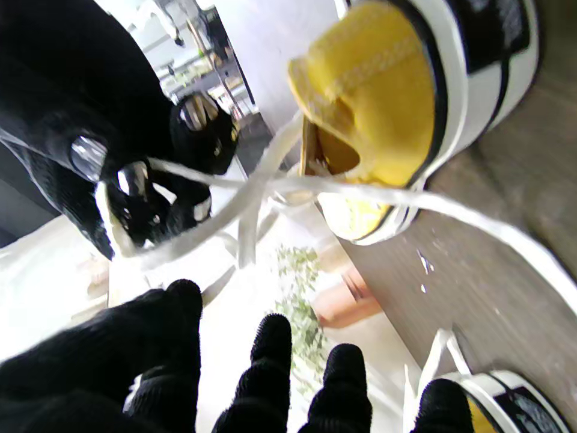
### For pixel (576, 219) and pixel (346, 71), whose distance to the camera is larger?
pixel (576, 219)

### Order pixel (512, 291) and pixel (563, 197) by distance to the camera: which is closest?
pixel (563, 197)

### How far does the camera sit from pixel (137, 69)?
about 16.1 cm

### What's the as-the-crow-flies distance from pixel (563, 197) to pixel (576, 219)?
about 0.8 cm

